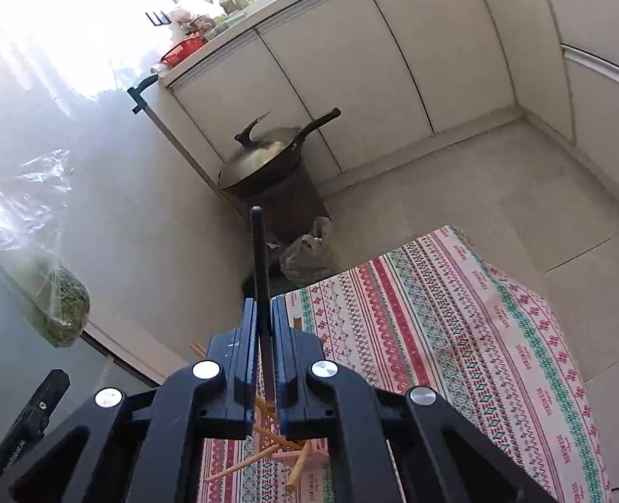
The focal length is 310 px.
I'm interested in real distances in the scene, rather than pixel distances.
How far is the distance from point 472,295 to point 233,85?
38.64 inches

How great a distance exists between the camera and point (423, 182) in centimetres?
106.5

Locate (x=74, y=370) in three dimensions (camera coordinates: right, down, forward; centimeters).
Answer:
(-35.1, 19.3, 35.8)

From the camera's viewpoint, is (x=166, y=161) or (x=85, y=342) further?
(x=166, y=161)

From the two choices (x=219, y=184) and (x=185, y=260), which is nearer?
(x=185, y=260)

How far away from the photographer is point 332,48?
2.870ft

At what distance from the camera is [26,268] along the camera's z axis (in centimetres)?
23.5

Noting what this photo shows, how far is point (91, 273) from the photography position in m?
0.522

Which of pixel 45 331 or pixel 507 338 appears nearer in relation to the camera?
pixel 45 331

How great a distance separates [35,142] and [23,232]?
390 millimetres

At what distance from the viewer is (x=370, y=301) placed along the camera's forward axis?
509 millimetres

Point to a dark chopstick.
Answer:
(258, 251)

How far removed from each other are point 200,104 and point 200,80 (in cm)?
9.4

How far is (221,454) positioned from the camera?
0.416 metres

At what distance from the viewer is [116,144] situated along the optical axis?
2.227 ft

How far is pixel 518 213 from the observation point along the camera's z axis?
76.2 centimetres

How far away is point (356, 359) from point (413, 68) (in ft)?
3.116

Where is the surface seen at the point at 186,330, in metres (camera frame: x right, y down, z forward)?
(-0.307, 0.205, 0.741)
